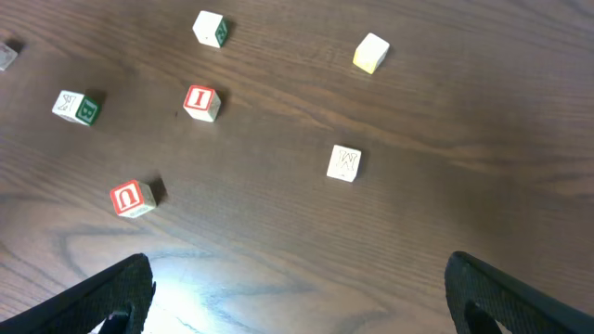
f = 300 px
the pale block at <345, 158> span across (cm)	3.0
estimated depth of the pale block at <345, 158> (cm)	32.6
